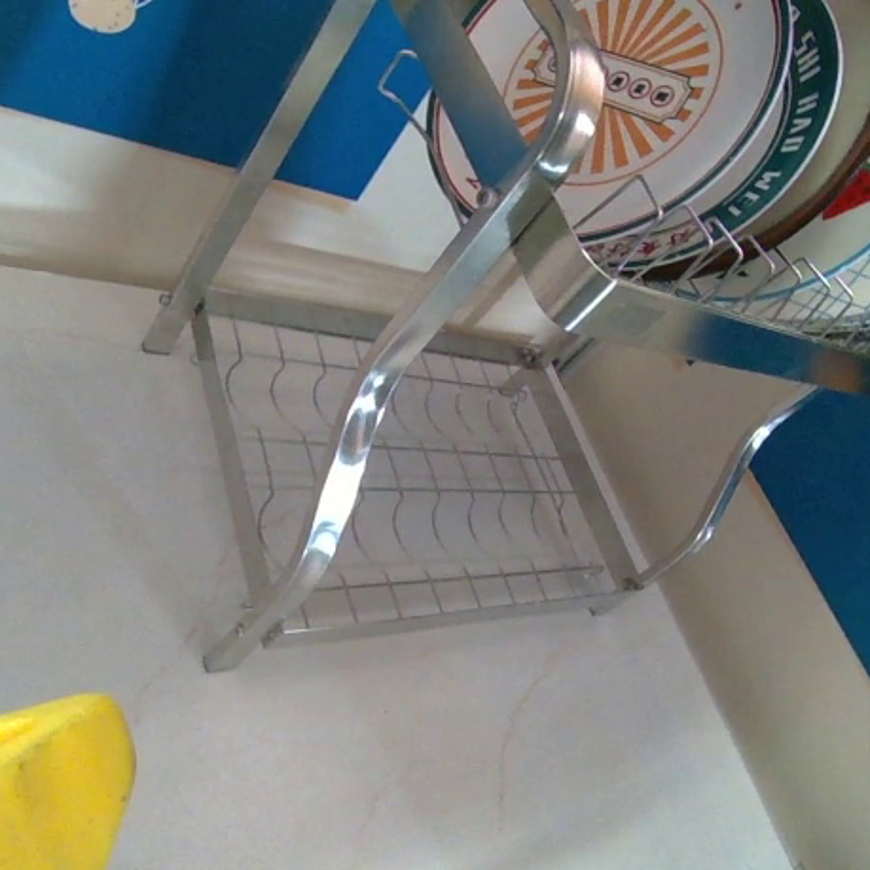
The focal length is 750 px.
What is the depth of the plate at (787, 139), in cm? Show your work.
Actual size: about 13.4 cm
Opposite edges: (654, 261), (838, 34)
Size in pixels = sqrt((838 - 654)^2 + (261 - 34)^2) = 292 px
Depth = focal length * actual size / size in pixels = 750 * 13.4 / 292 = 34.4 cm
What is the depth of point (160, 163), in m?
0.547
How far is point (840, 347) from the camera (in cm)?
41.8
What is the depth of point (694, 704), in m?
0.748
